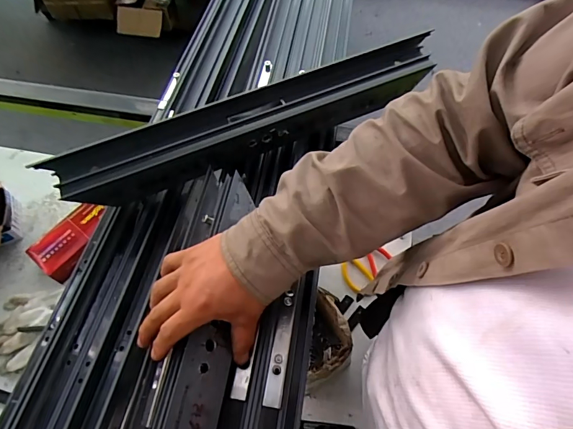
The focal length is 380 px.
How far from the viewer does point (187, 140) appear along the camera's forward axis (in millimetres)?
484

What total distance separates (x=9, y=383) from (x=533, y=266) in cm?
82.6

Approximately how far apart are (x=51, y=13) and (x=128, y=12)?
41.5 centimetres

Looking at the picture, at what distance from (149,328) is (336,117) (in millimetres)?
358

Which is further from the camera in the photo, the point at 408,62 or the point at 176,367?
the point at 408,62

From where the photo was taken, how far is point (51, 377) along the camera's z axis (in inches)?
16.88

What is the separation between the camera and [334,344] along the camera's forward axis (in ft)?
2.33

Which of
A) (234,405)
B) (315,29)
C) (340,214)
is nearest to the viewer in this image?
(340,214)

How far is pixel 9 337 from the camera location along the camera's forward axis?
70.9 centimetres

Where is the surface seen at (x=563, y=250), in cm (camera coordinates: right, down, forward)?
(14.1, 1.8, 19.5)

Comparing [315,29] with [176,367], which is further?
[315,29]

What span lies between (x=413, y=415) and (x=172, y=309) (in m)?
0.23

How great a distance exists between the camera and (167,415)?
1.122ft

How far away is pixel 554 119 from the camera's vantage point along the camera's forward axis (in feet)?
0.75

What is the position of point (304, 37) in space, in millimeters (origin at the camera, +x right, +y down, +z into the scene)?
(43, -414, 892)

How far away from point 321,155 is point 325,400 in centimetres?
48.6

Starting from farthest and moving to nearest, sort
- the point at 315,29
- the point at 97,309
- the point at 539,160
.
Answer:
the point at 315,29
the point at 97,309
the point at 539,160

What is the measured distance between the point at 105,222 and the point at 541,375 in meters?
0.49

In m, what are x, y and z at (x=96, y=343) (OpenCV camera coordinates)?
(-0.224, 0.152, 0.449)

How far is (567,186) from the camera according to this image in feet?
0.62

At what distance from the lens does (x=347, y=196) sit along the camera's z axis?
329 millimetres

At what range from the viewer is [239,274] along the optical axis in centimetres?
35.6

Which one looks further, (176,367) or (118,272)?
(118,272)
